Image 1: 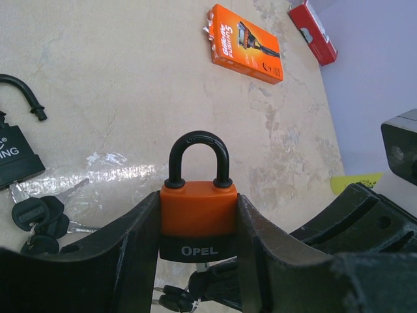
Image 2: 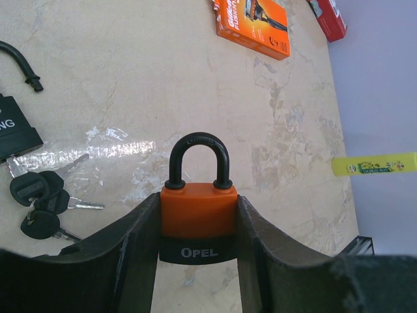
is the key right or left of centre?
left
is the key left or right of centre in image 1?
left
